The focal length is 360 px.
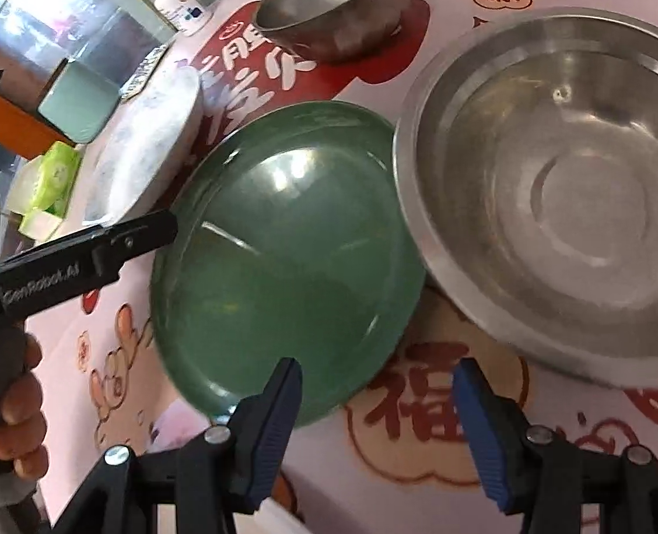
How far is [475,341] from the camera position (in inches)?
5.16

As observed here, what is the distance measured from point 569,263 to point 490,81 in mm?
82

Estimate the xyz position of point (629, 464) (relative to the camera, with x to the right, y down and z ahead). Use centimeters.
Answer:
(6.5, 4.5, 4.9)

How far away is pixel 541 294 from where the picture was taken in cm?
11.6

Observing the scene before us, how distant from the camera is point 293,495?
0.147 meters

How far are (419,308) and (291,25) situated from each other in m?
0.167

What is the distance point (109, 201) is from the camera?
0.313m

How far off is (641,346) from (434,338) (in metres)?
0.083

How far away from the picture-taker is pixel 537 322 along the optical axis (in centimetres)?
8.3

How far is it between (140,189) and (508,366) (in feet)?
1.047

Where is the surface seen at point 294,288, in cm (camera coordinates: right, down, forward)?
(-1.7, 1.0, 17.3)

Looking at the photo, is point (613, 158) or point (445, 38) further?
point (445, 38)

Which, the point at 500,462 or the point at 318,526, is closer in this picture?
the point at 500,462

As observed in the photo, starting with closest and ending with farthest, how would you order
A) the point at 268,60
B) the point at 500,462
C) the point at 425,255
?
the point at 500,462
the point at 425,255
the point at 268,60

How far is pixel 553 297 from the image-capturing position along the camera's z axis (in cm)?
11.5

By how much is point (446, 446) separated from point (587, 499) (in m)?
0.075

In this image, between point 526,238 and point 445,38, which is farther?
point 445,38

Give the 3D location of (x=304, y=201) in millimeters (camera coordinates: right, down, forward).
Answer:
(-13, -34, 184)

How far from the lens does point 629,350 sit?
69 millimetres

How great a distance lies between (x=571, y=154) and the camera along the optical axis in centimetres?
12.9

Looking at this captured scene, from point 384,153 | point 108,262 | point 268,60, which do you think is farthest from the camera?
point 268,60

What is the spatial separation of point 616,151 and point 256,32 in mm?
339

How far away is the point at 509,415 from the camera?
78mm
